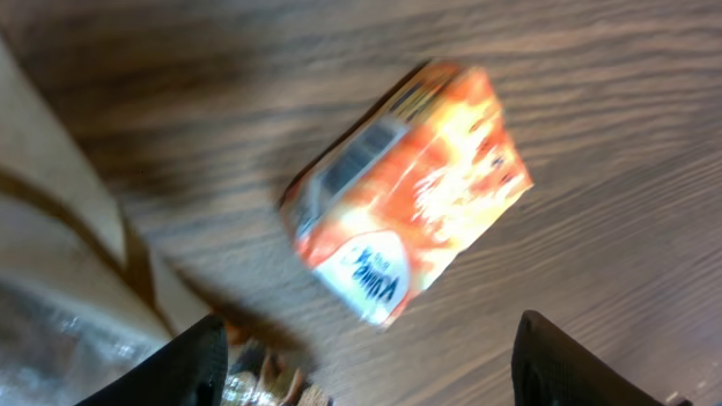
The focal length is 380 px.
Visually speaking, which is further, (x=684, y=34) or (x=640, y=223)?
(x=640, y=223)

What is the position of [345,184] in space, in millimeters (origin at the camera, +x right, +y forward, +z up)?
(-5, 110, 5)

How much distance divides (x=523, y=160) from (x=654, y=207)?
11.7cm

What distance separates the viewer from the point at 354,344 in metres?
0.165

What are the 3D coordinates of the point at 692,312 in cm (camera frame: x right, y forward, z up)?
(26.6, 30.0, -8.8)

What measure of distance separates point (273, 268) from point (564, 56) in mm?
140

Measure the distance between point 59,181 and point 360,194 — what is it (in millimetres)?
81

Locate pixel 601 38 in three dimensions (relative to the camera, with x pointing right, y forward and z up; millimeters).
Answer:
(98, 153, 67)

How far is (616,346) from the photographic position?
0.270m

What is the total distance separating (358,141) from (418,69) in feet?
0.113

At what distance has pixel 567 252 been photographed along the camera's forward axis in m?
0.201

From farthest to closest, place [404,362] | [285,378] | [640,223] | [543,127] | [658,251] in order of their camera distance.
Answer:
[658,251], [640,223], [404,362], [543,127], [285,378]

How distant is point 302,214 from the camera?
0.379 feet

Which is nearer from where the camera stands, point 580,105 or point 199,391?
point 199,391

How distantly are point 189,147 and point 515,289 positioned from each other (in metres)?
0.169

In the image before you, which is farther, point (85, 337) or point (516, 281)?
point (516, 281)

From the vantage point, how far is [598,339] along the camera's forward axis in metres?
0.255

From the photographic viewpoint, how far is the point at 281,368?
0.446 ft

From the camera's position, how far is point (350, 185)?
10.9cm

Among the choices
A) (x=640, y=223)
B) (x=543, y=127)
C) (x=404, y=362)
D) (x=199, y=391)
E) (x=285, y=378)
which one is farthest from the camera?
(x=640, y=223)

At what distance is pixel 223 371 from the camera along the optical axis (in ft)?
0.306

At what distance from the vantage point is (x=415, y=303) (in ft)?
0.560
